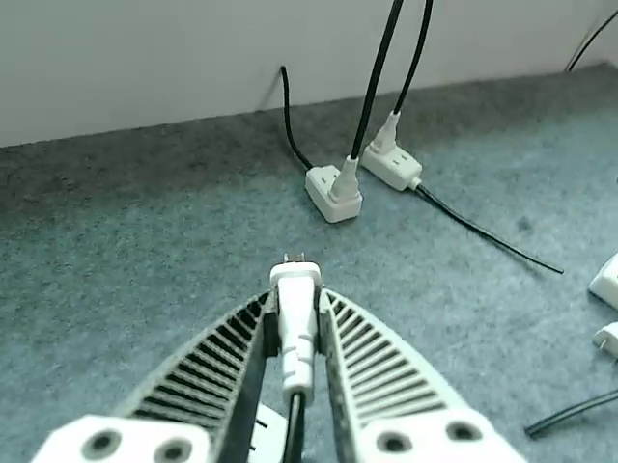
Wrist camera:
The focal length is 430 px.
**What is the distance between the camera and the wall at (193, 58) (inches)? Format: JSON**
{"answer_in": 15.3}

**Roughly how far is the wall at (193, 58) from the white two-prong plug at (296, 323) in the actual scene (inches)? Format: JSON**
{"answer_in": 13.2}

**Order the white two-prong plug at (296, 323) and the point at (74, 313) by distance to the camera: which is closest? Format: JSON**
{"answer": "white two-prong plug at (296, 323)"}

